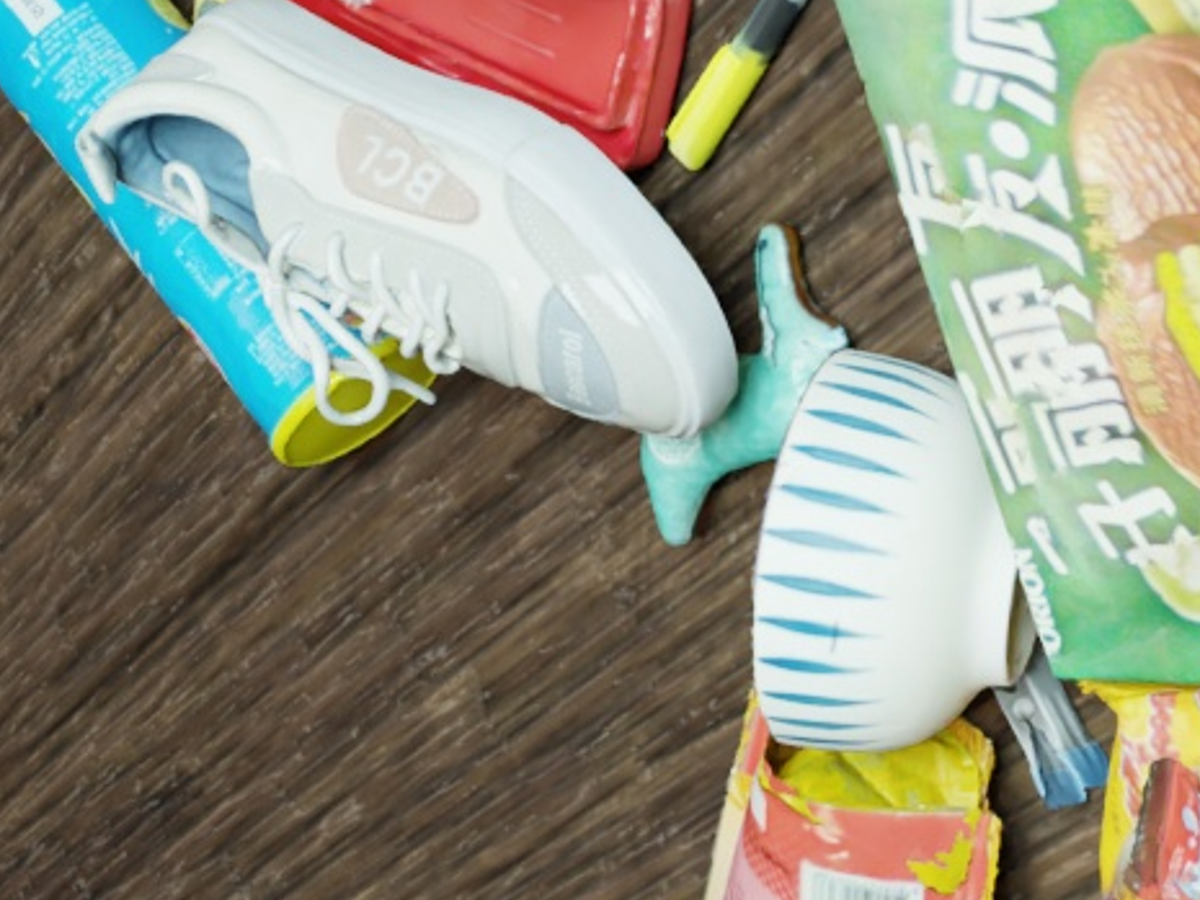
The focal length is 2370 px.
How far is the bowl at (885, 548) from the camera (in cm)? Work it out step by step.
Edge pixels: (873, 352), (870, 752)
Physical size ≈ 11.5 cm
Apparent size = √((873 - 870)² + (752 - 352)²) = 400 px
Depth = focal length · physical size / apparent size = 2370 · 11.5 / 400 = 68.1 cm
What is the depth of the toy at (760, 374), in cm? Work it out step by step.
Edge pixels: (803, 285), (660, 535)
Physical size ≈ 9.2 cm
Apparent size = √((803 - 660)² + (535 - 285)²) = 288 px
Depth = focal length · physical size / apparent size = 2370 · 9.2 / 288 = 75.7 cm
